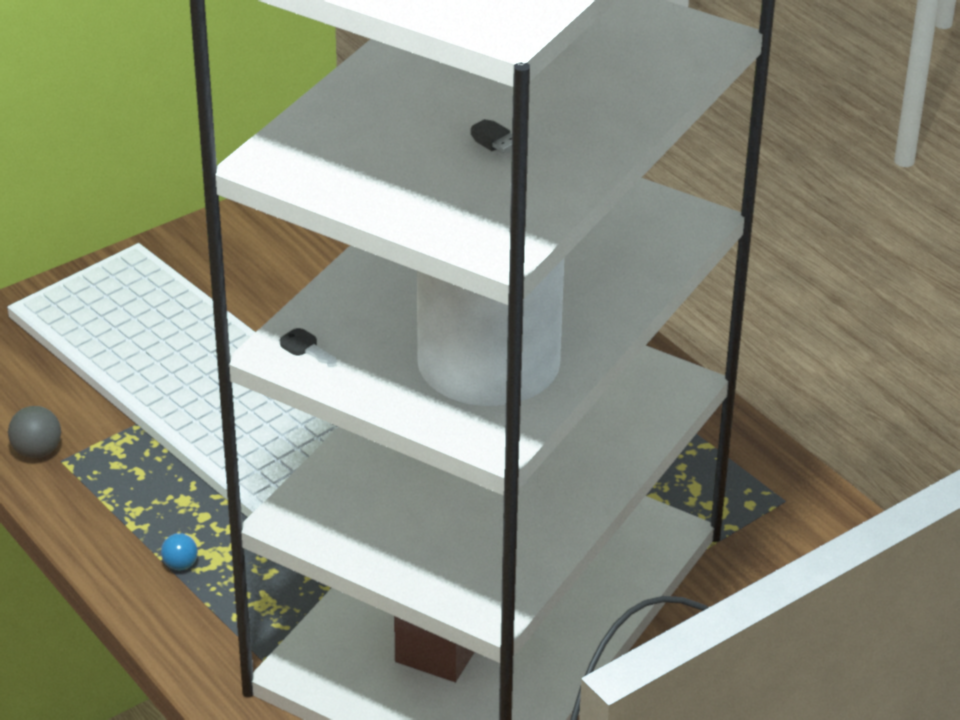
Question: Quick check: how far is the keyboard at x=168, y=368 from the ball at x=179, y=551? Answer in a sentence.
Answer: distance from the keyboard at x=168, y=368 to the ball at x=179, y=551 is roughly 0.2 m

Question: How long would a straight line from the spot at x=677, y=84 to the key at x=305, y=345 be? Answer in a sentence.
Answer: The direct distance between the spot at x=677, y=84 and the key at x=305, y=345 works out to 0.3 m.

Question: Depth reading at the spot at x=721, y=188? Answer in a sentence.
Answer: The camera is separated from the spot at x=721, y=188 by 3.3 m.

